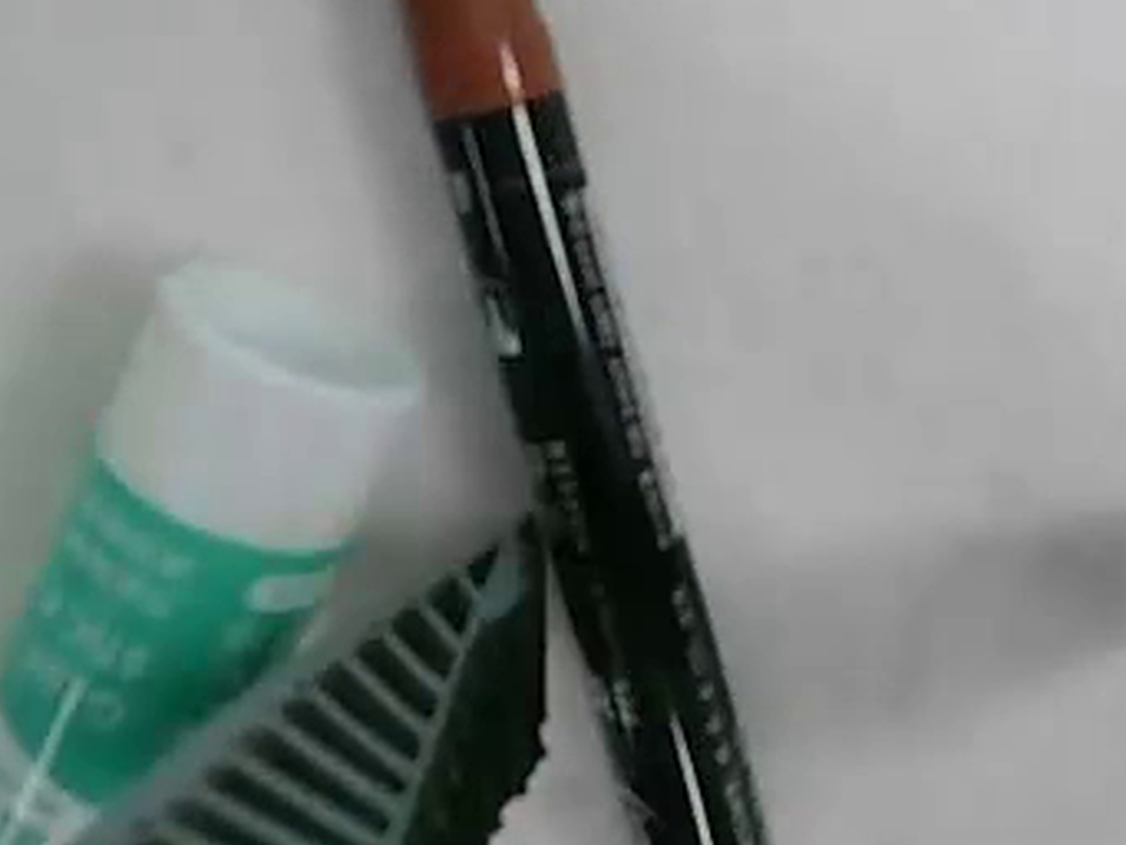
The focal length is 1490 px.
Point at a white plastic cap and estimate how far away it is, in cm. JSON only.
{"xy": [252, 417], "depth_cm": 11.5}
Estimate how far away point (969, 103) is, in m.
0.127
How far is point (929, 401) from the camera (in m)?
0.133
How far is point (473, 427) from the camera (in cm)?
13.2
